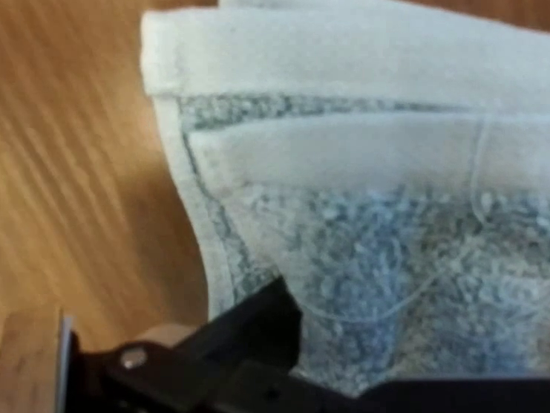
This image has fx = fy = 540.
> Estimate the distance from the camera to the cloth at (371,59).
Around 10.9cm.
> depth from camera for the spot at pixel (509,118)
Around 10.7cm.
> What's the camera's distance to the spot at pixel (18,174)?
Around 14.0cm.
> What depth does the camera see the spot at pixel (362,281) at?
Around 12.6cm.
